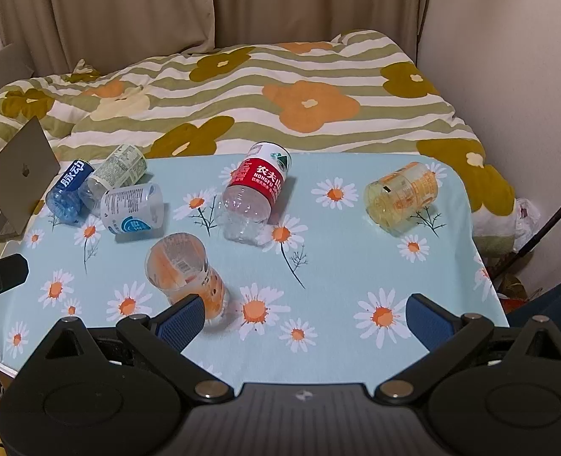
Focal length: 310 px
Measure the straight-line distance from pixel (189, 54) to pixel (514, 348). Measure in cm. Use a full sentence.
Taking depth into account, pixel (189, 54) and pixel (514, 348) are 149.5 centimetres apart.
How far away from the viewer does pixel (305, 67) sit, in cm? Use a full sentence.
From the look of it, pixel (305, 67) is 103.1 centimetres from the camera.
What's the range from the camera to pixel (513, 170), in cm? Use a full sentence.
The camera's distance to pixel (513, 170) comes out to 72.7 centimetres.
